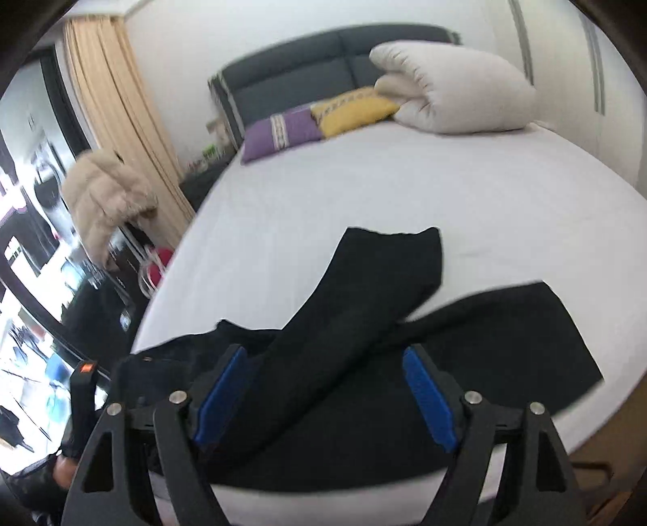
Q1. Point to a white bed, then give the depth in centimetres. It may not be in the frame, in which case answer "None".
A1. x=404, y=194, 52 centimeters

Q2. Which sits in front relative to the camera, the spot at pixel x=123, y=238 or the spot at pixel x=269, y=226? Reply in plain English.
A2. The spot at pixel x=269, y=226 is the nearer one.

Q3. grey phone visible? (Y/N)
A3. N.

